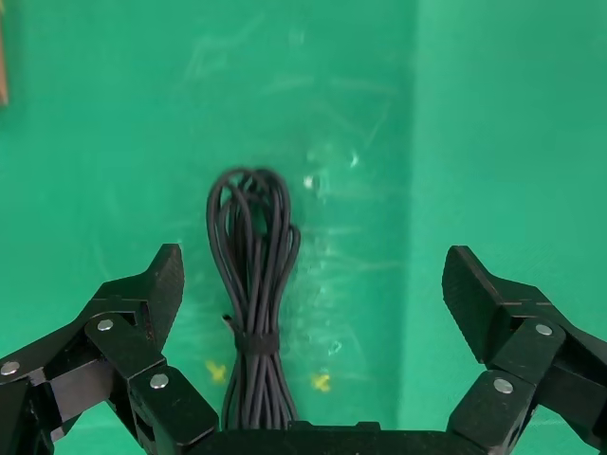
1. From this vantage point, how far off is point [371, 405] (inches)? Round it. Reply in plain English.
Roughly 9 inches from the viewpoint.
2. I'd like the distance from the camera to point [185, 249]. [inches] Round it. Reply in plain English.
Roughly 9 inches from the viewpoint.
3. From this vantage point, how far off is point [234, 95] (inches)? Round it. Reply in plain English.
I'd estimate 8 inches.
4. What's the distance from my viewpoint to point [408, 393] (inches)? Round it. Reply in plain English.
Depth: 9 inches.
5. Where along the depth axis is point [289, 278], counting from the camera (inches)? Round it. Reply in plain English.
The depth is 9 inches.
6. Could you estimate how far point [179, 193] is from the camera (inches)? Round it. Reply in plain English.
About 9 inches from the camera.
